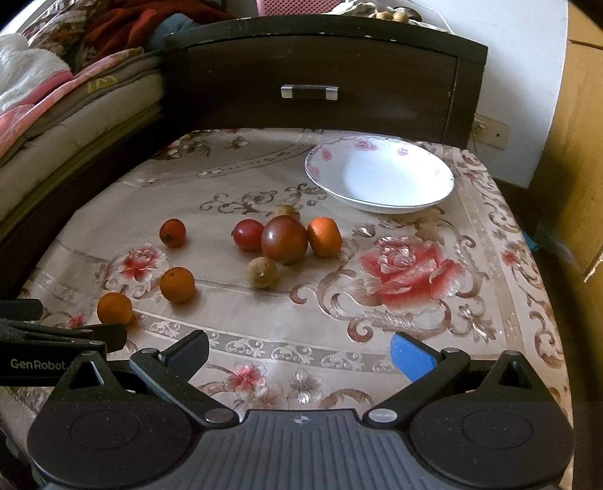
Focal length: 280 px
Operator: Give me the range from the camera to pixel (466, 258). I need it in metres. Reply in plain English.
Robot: Pixel (466, 258) has a depth from the camera of 0.249 m.
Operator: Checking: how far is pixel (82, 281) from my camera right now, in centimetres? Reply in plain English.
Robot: Pixel (82, 281) lies at roughly 23.6 cm from the camera.
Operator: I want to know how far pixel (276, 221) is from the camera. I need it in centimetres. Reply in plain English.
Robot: The distance from the camera to pixel (276, 221) is 24.0 cm.
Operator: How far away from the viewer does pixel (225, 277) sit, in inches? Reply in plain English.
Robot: The estimated depth of pixel (225, 277) from the camera is 9.7 in.
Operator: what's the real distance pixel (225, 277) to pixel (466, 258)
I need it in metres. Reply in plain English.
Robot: Taking depth into account, pixel (225, 277) and pixel (466, 258) are 0.235 m apart.
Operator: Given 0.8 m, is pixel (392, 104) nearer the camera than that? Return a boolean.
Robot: True
